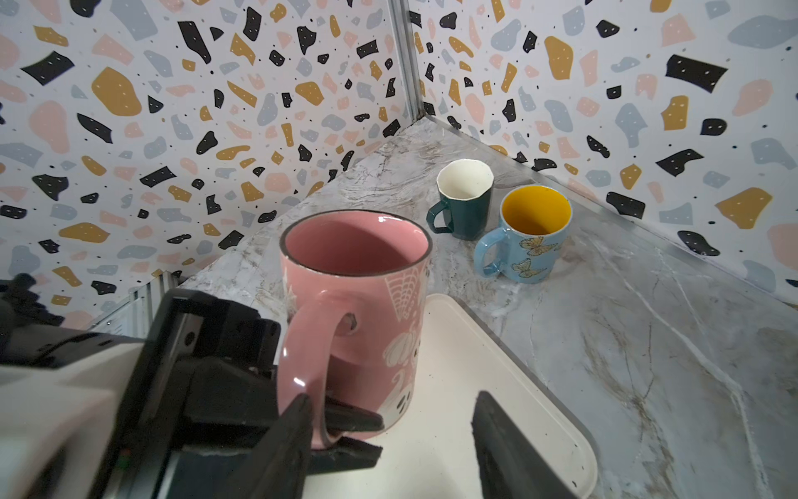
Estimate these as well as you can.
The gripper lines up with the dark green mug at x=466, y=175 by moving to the right.
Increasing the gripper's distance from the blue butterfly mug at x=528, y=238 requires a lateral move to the left.
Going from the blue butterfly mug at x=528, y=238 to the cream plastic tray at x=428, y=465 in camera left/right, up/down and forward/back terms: 0.124 metres to the left, 0.253 metres down and 0.011 metres back.
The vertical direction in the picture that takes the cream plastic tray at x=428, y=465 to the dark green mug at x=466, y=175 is up.
